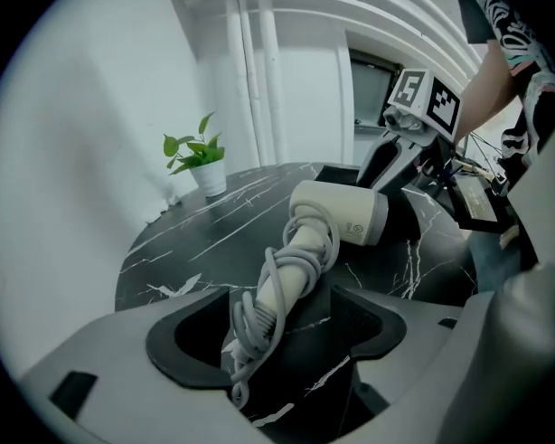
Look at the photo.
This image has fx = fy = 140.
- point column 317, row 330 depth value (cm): 9.6
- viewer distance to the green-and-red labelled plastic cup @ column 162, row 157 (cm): No green-and-red labelled plastic cup in this image
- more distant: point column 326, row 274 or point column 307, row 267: point column 326, row 274
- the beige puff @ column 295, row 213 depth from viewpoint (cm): Beige puff not found
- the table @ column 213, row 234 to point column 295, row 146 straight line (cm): 92.6
